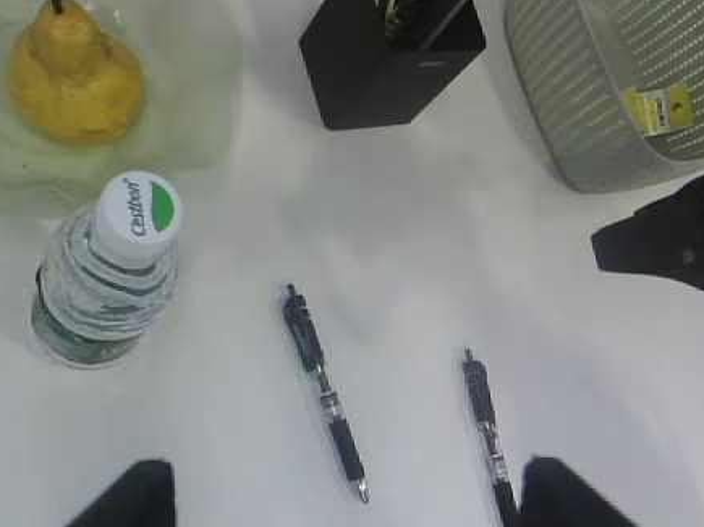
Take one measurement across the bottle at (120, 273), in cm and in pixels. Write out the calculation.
Real size ~ 5.7 cm
Edge pixels: (49, 246), (170, 292)
Apparent size = sqrt((170 - 49)**2 + (292 - 246)**2) = 129 px
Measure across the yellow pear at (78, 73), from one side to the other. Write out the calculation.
Real size ~ 6.5 cm
Edge pixels: (35, 123), (111, 37)
Apparent size = sqrt((111 - 35)**2 + (123 - 37)**2) = 115 px
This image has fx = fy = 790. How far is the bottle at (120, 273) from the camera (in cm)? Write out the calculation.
Depth = focal length * real size / apparent size = 790 * 5.7 / 129 = 34.9 cm
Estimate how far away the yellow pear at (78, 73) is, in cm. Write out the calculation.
Depth = focal length * real size / apparent size = 790 * 6.5 / 115 = 44.7 cm
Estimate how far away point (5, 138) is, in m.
0.473
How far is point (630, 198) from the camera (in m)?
0.677
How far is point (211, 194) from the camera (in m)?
0.520
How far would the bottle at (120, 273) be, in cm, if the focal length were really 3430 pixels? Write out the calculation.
Depth = focal length * real size / apparent size = 3430 * 5.7 / 129 = 151.6 cm
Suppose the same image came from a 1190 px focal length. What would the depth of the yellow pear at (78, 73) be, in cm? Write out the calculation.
Depth = focal length * real size / apparent size = 1190 * 6.5 / 115 = 67.3 cm
